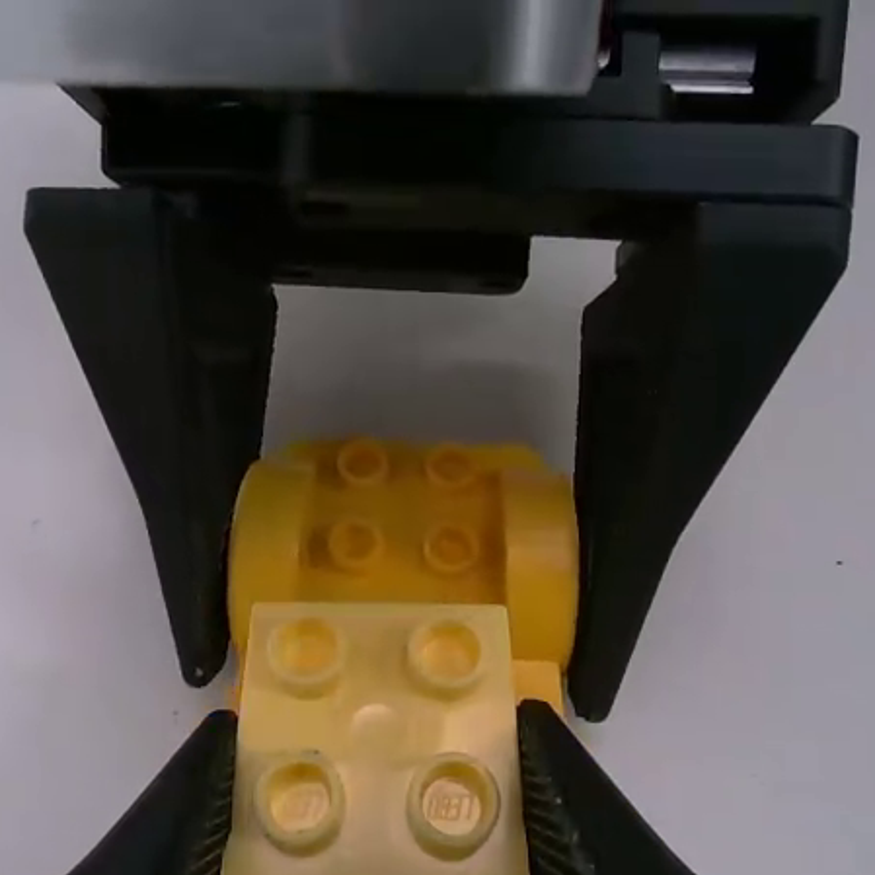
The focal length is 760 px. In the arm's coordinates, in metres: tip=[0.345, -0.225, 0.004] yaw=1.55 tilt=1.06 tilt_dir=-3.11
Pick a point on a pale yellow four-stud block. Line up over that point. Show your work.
Pale yellow four-stud block: at (375, 770)
Where the gripper would land: (377, 751)
Offset right in the image ~ 0.000 m
Offset up in the image ~ -0.002 m
Image right, in the arm's axes = (cos(yaw), sin(yaw)) = (cos(1.55), sin(1.55)) = (0.021, 1.000)
Image up, in the arm's axes = (-sin(yaw), cos(yaw)) = (-1.000, 0.021)
Move = offset right * image right + offset up * image up = 0.000 * (0.021, 1.000) + (-0.002) * (-1.000, 0.021) = (0.002, 0.000) m
New position = tip + move = (0.345, -0.225) + (0.002, 0.000) = (0.347, -0.225) m
Distance to move = sqrt(0.002**2 + 0.000**2) = 0.002 m
Already lined up (within 0.02 m)? 0.002 < 0.02, so yes
